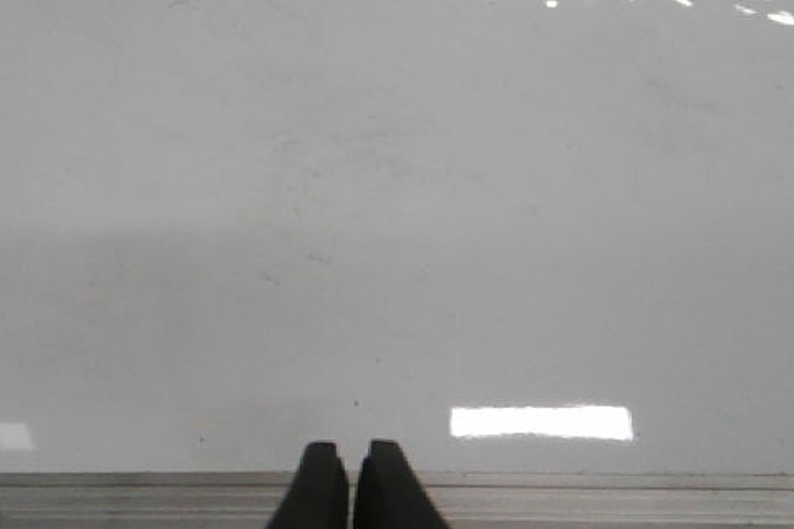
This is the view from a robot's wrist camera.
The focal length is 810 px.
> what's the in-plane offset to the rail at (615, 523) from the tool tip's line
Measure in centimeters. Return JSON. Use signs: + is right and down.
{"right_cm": 5.6, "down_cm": 3.8}
